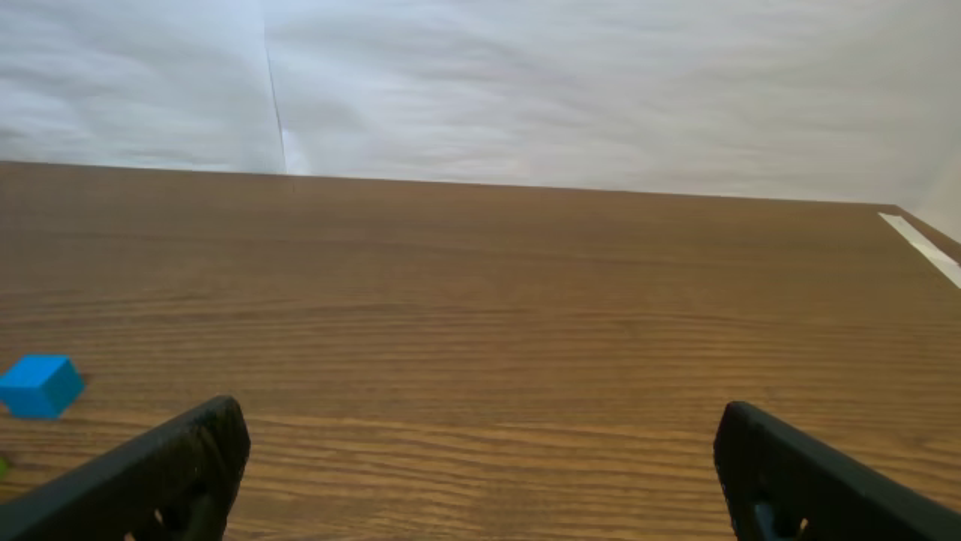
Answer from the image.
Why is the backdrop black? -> It isn't black; it's white.
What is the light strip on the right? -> It looks like a piece of pale tape stuck on the wooden surface.
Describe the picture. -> Two dark gripper fingers reach over a brown wood-grain table with a blue cube at the left, a bit of something green at the left edge, a pale strip at the right and a white backdrop behind.
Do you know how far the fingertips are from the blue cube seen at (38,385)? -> About 32.3 cm.
